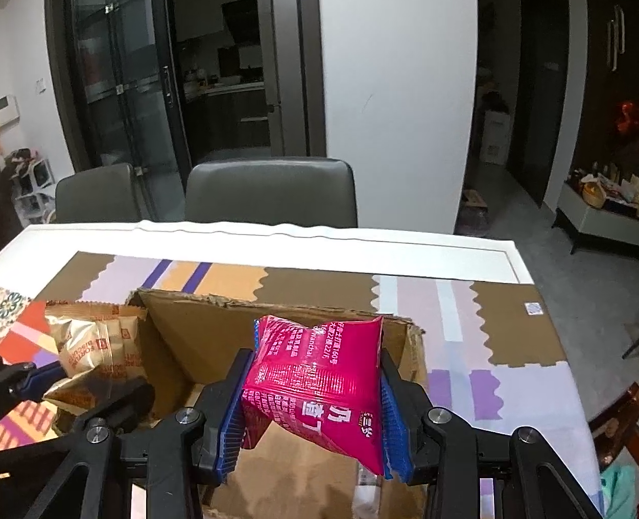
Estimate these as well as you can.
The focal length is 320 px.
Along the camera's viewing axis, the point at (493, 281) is 454 mm out.
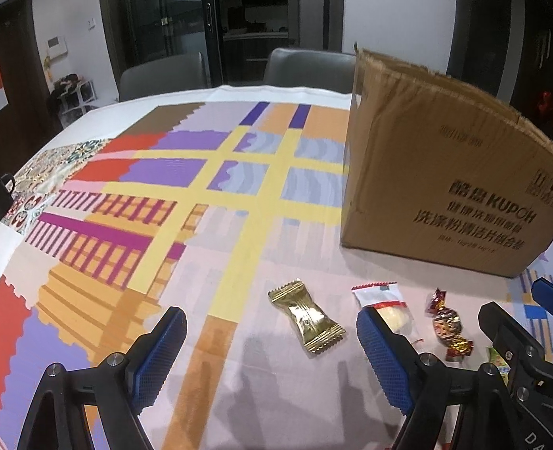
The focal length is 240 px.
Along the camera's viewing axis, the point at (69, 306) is 167 mm out.
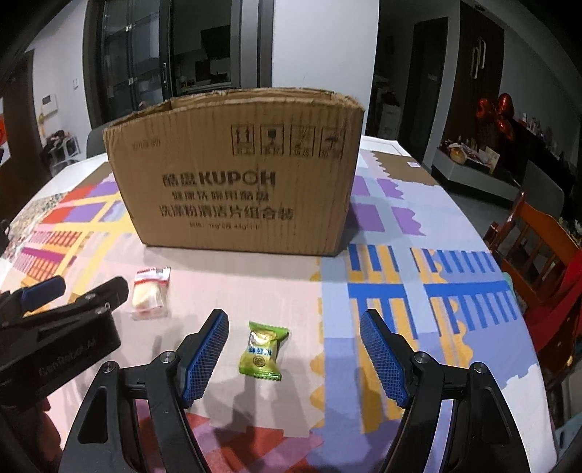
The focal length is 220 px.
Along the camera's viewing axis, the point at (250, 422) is 121 mm out.
